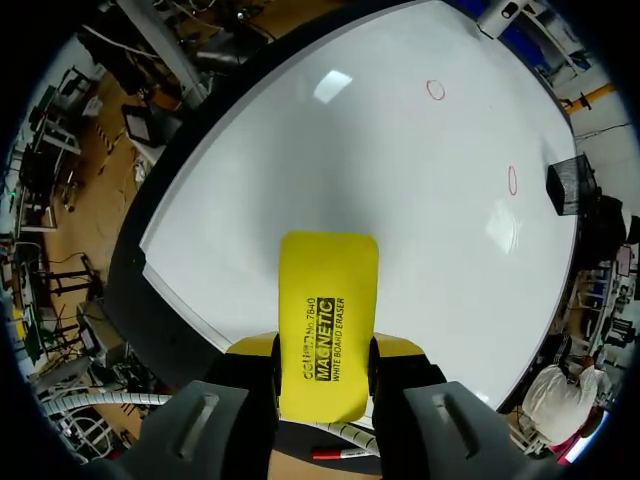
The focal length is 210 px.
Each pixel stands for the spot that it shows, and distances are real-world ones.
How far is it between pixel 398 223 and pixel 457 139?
13.2 cm

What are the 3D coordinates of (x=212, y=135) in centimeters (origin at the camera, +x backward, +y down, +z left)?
(-17.5, -11.3, 11.7)

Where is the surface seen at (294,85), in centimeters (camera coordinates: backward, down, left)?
(-17.7, -17.0, 3.3)

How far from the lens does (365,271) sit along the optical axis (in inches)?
3.73

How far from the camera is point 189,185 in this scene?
0.174m

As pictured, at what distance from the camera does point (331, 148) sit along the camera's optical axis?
17.8 centimetres

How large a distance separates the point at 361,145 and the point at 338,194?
0.054 m

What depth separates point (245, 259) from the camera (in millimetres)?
175

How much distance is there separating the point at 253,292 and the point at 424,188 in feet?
0.608

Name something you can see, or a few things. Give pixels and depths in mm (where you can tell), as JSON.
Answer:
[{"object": "eraser", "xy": [325, 301], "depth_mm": 91}, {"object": "holder", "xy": [562, 186]}]

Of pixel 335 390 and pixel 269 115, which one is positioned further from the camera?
pixel 269 115

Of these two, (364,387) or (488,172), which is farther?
(488,172)

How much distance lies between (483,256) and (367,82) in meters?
0.231

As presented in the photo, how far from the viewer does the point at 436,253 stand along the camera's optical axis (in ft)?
0.595

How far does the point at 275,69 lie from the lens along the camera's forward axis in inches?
6.95

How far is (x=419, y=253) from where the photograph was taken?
181mm

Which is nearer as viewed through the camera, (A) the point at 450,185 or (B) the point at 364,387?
(B) the point at 364,387

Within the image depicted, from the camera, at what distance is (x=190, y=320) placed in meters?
0.173
